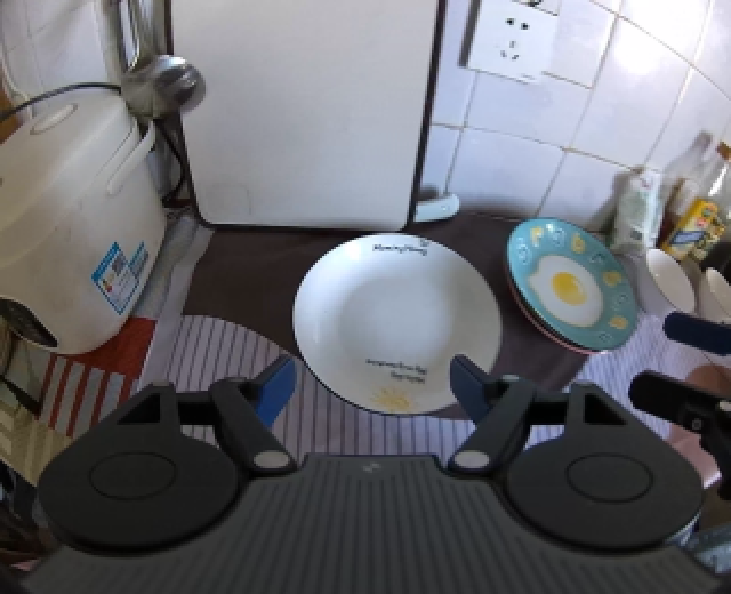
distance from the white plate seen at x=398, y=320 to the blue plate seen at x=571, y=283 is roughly 9.3 inches
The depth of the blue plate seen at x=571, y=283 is 14.9 inches.
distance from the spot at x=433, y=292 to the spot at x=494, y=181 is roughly 7.5 inches
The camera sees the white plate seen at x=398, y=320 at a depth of 13.5 inches.
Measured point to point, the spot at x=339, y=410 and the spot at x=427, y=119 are 11.5 inches apart.
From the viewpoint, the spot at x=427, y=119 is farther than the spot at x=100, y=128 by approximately 4.0 inches.
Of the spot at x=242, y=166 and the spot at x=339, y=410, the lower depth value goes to the spot at x=339, y=410.
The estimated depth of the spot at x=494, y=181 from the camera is 16.7 inches.
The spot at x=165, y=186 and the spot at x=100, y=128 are 8.5 inches apart.
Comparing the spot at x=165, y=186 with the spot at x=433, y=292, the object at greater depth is the spot at x=165, y=186.
